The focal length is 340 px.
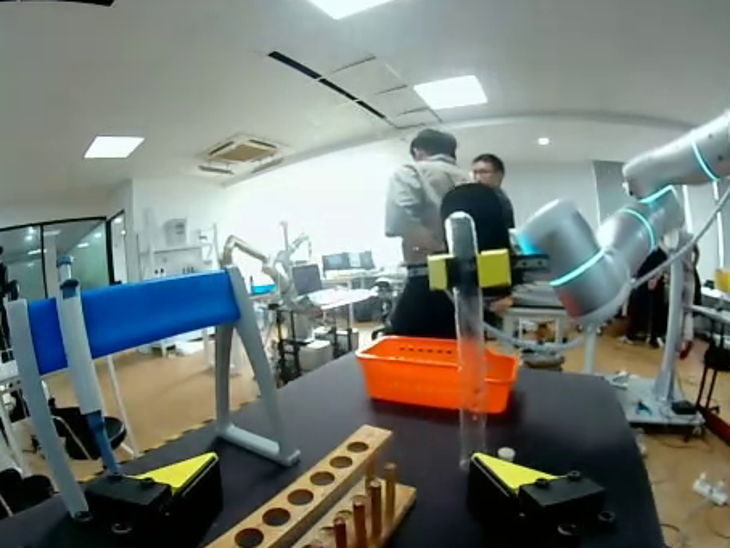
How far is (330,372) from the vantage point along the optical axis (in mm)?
786

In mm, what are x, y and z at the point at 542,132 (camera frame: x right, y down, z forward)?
(2155, -1817, 3535)

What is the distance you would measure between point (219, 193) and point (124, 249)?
1.824 metres

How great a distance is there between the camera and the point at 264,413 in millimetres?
560

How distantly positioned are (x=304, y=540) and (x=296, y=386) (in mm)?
459

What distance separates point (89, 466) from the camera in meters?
1.318

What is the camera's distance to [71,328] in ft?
0.683

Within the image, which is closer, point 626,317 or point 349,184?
point 626,317

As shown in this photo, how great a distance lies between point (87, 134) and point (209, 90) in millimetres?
1369

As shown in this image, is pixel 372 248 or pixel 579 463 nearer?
pixel 579 463

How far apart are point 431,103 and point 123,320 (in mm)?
3594

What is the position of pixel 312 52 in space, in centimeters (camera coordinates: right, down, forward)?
(-35.4, -172.5, 219.4)

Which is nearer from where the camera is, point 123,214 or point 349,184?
point 123,214

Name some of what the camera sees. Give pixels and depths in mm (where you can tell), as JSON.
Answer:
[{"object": "tube", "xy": [465, 336]}, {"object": "orange tray", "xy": [434, 376], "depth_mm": 552}, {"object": "rack", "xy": [311, 534]}]

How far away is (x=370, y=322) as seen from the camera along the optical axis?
194.02 inches

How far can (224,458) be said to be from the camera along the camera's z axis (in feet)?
1.338

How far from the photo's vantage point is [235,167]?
184.88 inches

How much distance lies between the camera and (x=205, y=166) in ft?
14.152
